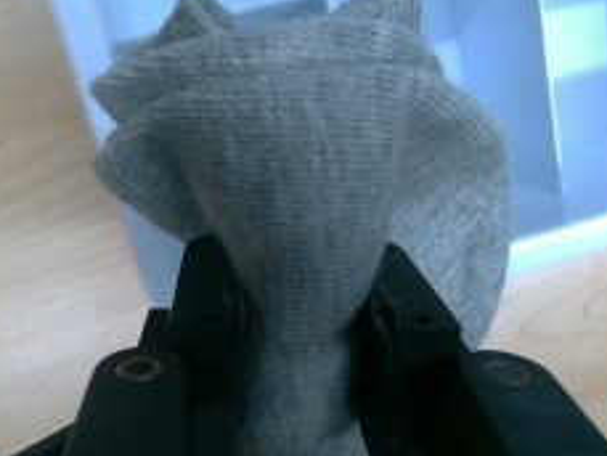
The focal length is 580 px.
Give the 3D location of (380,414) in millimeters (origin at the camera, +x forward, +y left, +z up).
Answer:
(84, -11, -27)

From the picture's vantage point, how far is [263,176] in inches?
3.19

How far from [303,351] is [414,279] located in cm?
2.1

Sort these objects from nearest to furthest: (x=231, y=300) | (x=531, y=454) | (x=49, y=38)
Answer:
1. (x=531, y=454)
2. (x=231, y=300)
3. (x=49, y=38)

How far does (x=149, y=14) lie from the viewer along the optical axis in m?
0.221

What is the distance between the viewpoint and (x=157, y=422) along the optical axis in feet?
0.202

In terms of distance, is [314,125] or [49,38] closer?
[314,125]

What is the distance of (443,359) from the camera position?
0.262 ft

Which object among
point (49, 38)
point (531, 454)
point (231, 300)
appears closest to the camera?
point (531, 454)

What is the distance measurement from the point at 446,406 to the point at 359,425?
1.8cm

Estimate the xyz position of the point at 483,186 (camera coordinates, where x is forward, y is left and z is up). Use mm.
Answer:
(117, -34, 8)

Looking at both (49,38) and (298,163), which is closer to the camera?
(298,163)

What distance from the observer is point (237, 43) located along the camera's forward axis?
3.29 inches

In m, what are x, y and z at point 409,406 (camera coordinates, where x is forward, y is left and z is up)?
(0.081, -0.014, -0.025)

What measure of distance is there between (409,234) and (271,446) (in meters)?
0.048

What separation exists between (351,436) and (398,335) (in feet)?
0.076

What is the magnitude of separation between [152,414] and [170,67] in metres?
0.050

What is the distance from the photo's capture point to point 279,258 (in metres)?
0.084

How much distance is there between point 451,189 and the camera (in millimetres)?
113

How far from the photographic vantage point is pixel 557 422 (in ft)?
0.220

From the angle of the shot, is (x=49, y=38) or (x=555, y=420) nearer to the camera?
(x=555, y=420)

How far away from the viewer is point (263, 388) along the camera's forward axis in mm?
87
